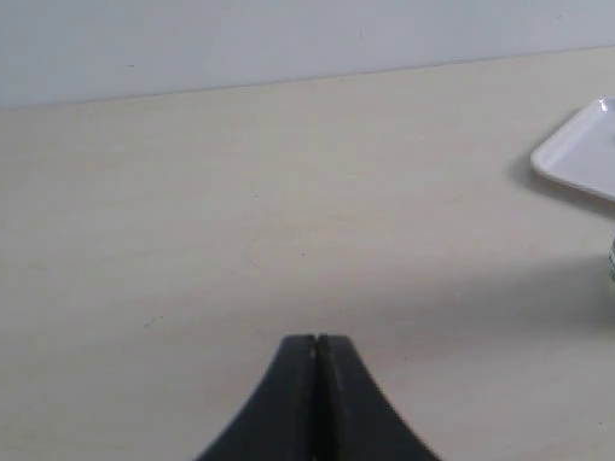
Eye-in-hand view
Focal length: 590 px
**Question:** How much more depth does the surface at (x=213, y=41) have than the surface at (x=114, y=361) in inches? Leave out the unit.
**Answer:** 10.1

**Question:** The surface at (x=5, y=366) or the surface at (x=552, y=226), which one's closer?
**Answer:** surface at (x=5, y=366)

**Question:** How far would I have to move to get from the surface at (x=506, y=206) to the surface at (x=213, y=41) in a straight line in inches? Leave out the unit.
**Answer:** 13.3

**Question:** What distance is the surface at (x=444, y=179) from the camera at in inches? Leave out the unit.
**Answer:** 19.2

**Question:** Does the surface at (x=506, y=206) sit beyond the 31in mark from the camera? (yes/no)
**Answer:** No.

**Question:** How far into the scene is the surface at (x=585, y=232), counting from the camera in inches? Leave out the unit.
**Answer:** 16.8

